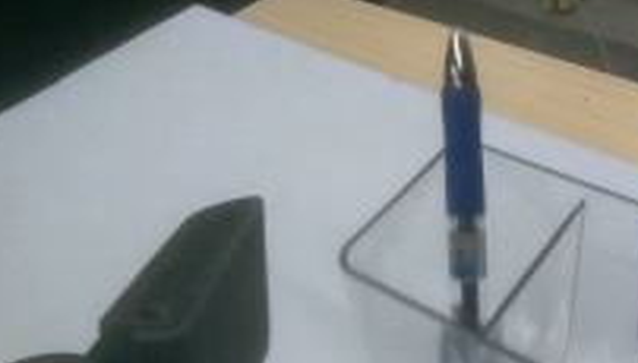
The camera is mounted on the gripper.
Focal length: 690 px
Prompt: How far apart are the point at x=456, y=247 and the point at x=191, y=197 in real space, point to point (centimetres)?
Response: 19.6 centimetres.

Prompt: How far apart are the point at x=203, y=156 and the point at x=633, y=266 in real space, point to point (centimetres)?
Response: 25.6 centimetres.

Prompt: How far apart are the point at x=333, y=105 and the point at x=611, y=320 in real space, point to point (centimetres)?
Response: 23.4 centimetres.

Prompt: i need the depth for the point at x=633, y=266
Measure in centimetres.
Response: 19.1 centimetres.

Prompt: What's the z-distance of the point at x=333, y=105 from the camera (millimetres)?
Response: 409 millimetres.

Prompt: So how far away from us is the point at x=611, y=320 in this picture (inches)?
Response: 8.3 inches.

